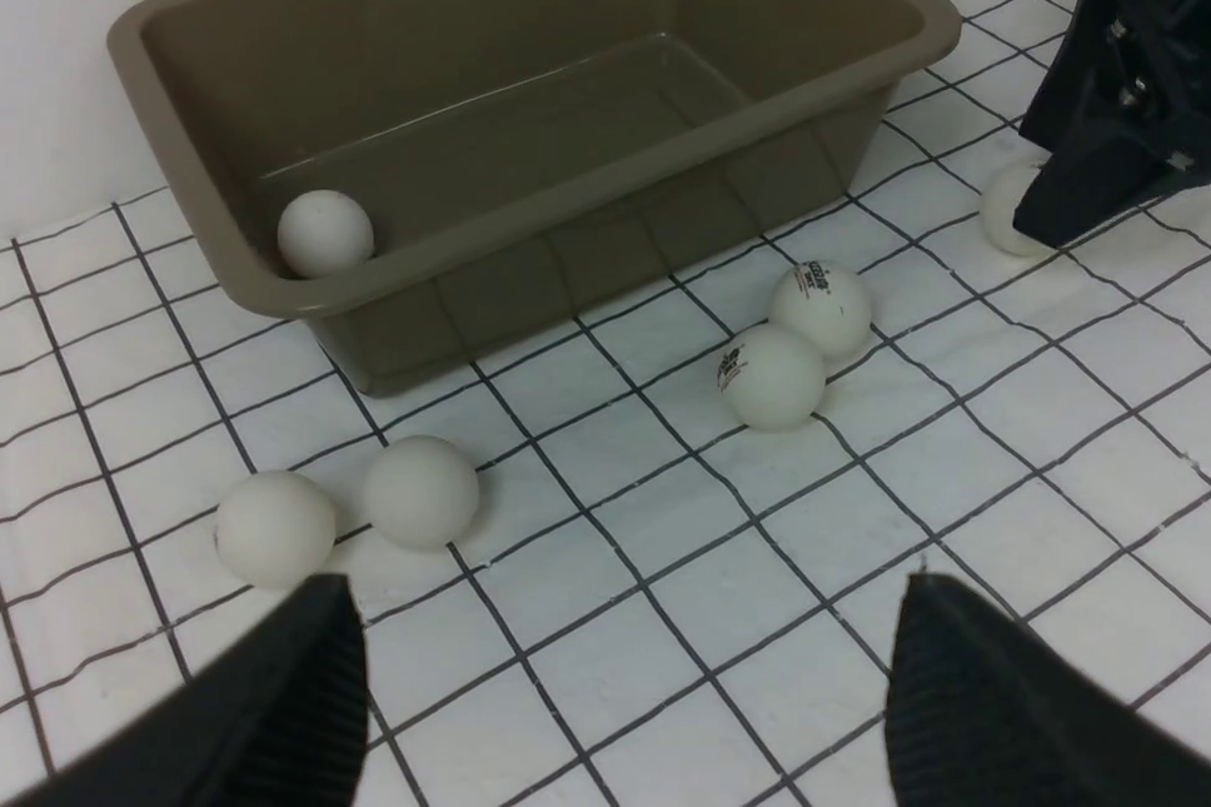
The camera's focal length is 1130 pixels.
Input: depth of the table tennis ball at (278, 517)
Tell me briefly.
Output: Looks like 38cm.
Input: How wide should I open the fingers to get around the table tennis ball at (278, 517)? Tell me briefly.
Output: About 4cm across.
